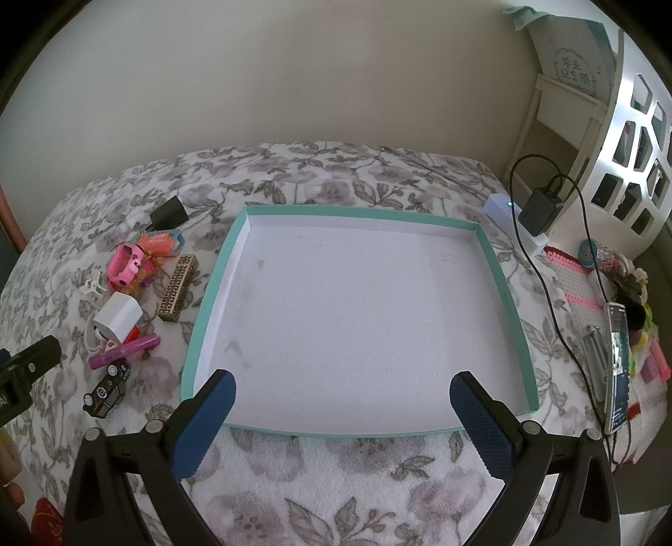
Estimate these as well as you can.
Input: Please give distance of the shallow teal-rimmed box near <489, 256> from pixel <206, 482>. Use inches.
Output: 14.4
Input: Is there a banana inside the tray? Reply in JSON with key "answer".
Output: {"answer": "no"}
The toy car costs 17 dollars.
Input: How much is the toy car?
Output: 17 dollars
Input: Along the viewing direction, how far away is pixel <462, 251>? Use inches.
Output: 11.7
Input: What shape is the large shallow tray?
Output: Rectangular with rounded corners
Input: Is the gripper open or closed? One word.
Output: Open
